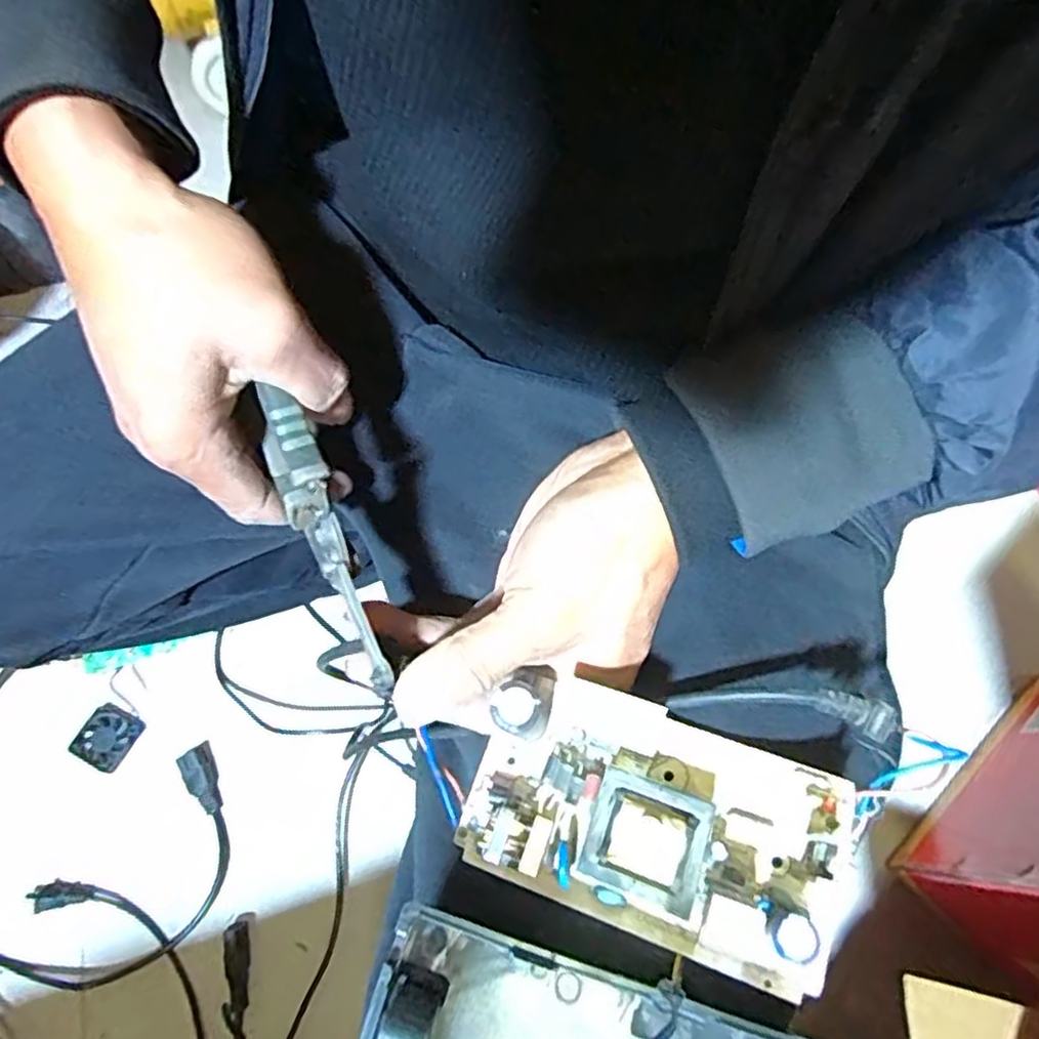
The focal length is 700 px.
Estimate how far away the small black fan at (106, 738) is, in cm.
69.1
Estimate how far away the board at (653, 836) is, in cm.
24.0
